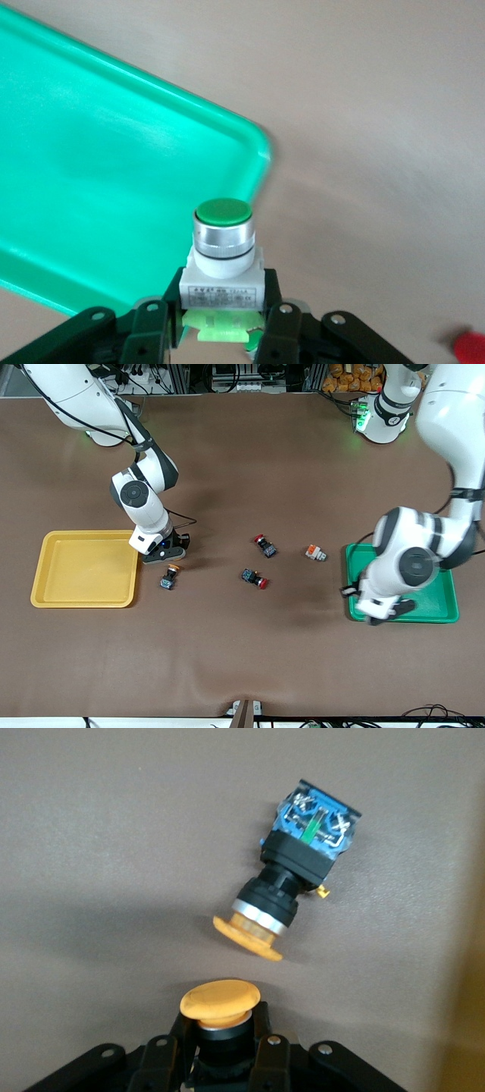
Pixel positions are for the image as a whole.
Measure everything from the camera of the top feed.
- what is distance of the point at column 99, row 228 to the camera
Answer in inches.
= 11.6
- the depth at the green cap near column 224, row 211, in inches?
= 5.0
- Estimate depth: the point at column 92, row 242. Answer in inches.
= 11.8
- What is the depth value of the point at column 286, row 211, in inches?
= 10.9
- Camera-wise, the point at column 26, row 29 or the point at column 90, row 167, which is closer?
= point at column 26, row 29
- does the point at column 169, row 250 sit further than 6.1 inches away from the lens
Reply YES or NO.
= YES
